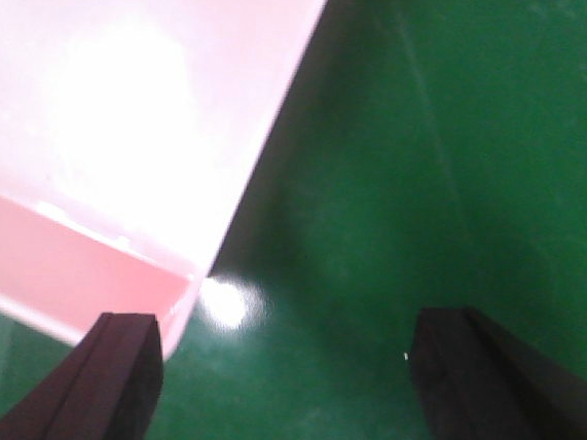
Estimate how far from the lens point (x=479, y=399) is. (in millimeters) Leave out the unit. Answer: 83
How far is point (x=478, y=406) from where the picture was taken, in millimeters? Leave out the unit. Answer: 81
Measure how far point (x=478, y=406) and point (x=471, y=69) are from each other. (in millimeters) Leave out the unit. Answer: 214
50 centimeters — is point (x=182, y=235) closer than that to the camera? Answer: yes
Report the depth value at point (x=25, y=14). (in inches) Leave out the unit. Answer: 10.2
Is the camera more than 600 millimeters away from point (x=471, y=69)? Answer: no
